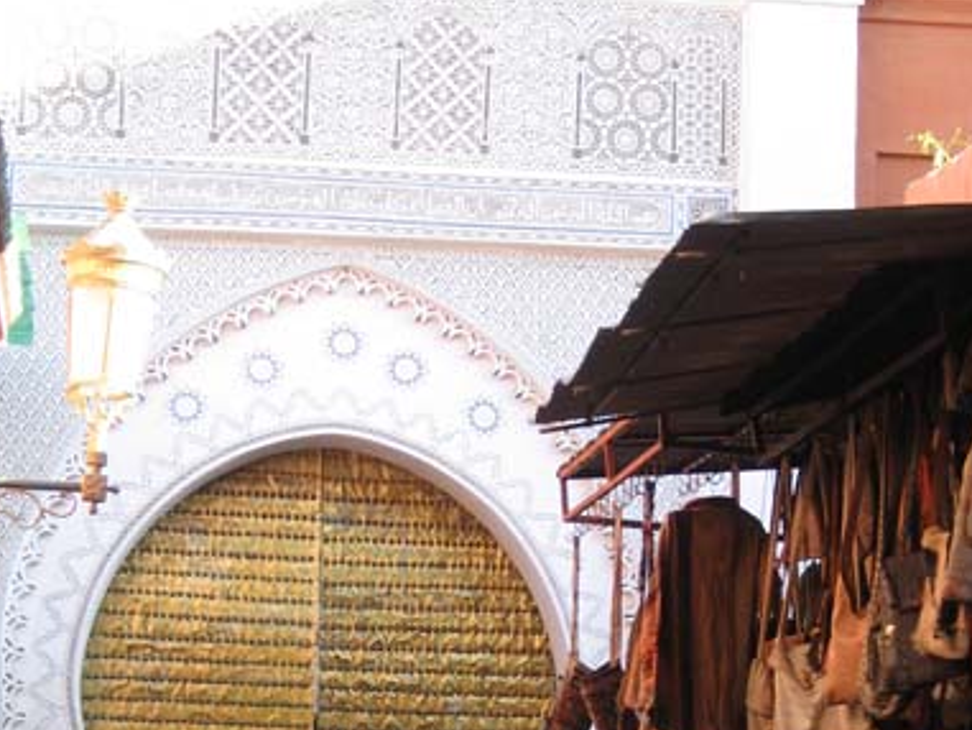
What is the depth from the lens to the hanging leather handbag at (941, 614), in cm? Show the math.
Edge pixels: (941, 529), (941, 668)
Physical size parallel to the image plane ≈ 33.3 cm
Size in the image = 668 − 529 = 139 px
Focal length ≈ 2750 px
Distance = focal length × physical size ÷ size in the image = 2750 × 33.3 ÷ 139 = 658.8 cm
